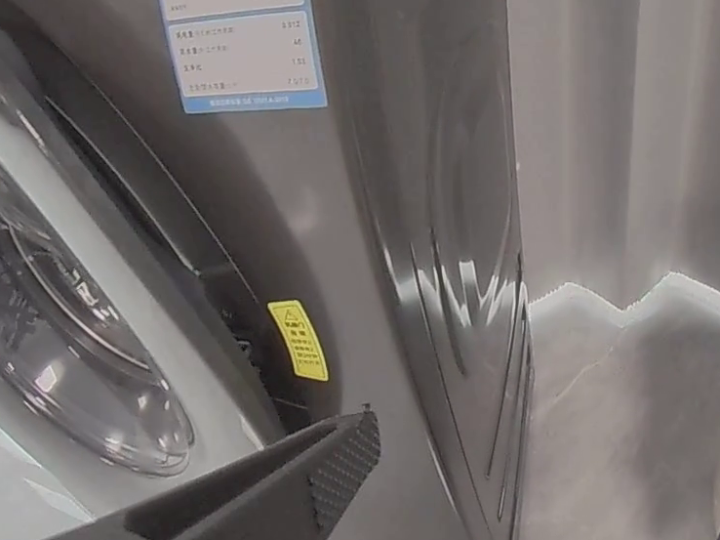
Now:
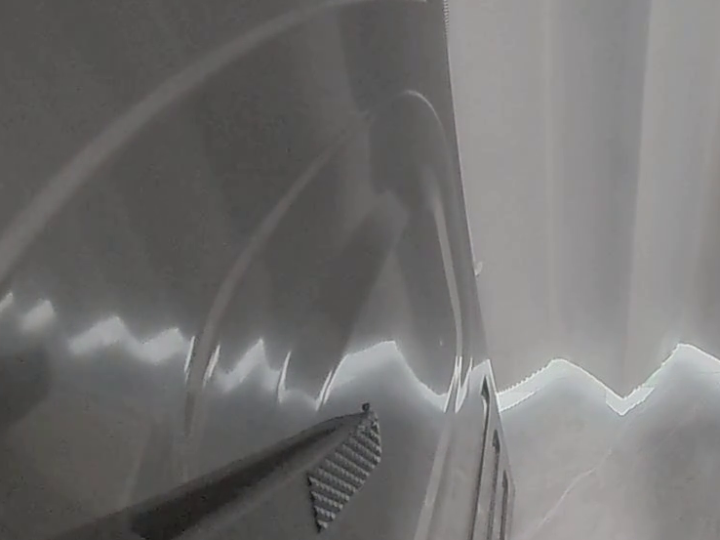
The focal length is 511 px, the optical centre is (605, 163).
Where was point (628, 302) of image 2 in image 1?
[626, 219]
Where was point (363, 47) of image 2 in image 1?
out of view
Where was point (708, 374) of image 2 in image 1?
[694, 295]
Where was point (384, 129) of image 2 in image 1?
[485, 39]
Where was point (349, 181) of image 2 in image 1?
[475, 57]
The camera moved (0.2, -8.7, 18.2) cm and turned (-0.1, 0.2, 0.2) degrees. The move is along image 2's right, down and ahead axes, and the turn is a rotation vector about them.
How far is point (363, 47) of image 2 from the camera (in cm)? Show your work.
Same point in image 1: out of view, so can't triangulate
Depth by eye ≈ 20.1 cm
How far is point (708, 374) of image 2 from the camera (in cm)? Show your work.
Same point in image 1: (694, 295)
Lens distortion: too large to triangulate
Depth by eye ≈ 77.9 cm
